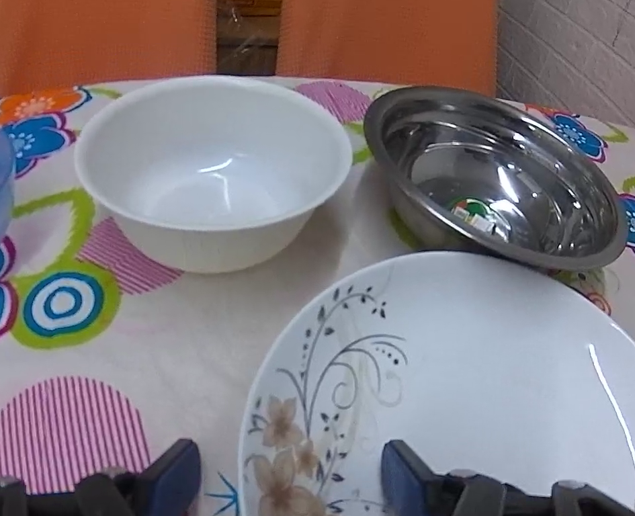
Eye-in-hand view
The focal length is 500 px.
### I'd like the distance from the camera to point [467, 432].
Estimated at 17.8 cm.

### i need the depth for point [198, 121]
It's roughly 24.0 cm from the lens.

### How far off is point [21, 464] from whoever took this picture?
Maybe 14.1 cm.

### Camera distance of point [478, 11]?
Depth: 75.8 cm.

### Of point [388, 489] and point [584, 175], is the latter farther from the camera? (Y/N)
Y

### What depth does the camera see point [154, 140] at?
It's 23.0 cm away.

